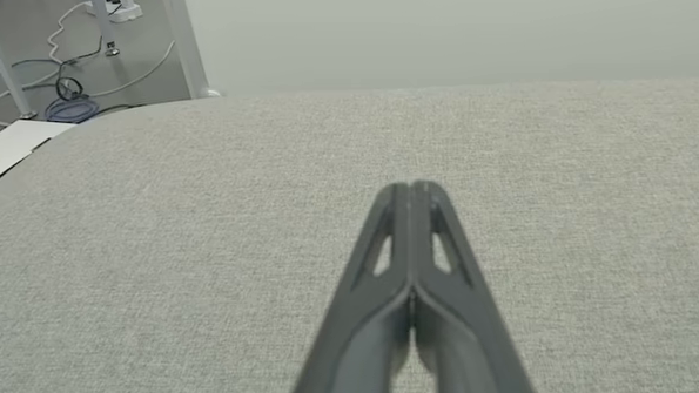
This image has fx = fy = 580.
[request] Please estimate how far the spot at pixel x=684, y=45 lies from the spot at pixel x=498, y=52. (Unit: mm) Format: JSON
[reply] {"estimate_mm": 220}
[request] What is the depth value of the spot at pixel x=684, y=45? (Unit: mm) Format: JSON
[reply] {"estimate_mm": 648}
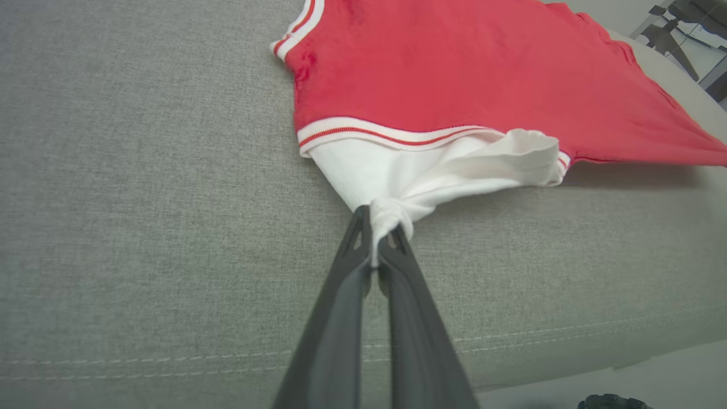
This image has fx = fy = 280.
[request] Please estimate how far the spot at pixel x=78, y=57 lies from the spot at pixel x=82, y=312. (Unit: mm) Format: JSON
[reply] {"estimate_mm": 149}
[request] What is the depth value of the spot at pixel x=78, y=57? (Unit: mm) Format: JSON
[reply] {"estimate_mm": 156}
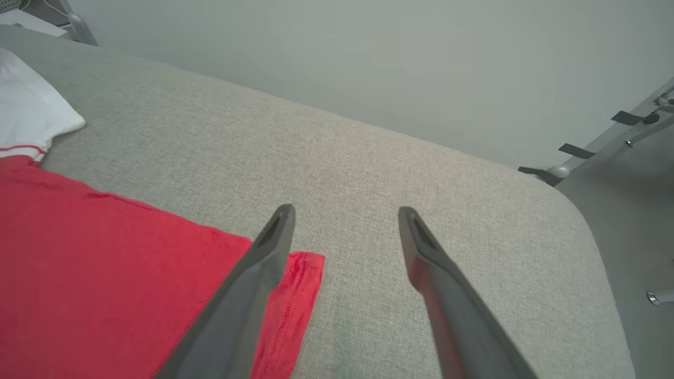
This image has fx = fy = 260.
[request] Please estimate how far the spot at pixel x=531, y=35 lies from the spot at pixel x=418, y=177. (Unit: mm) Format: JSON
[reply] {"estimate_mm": 300}
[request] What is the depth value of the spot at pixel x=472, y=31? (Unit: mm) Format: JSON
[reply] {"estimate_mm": 389}
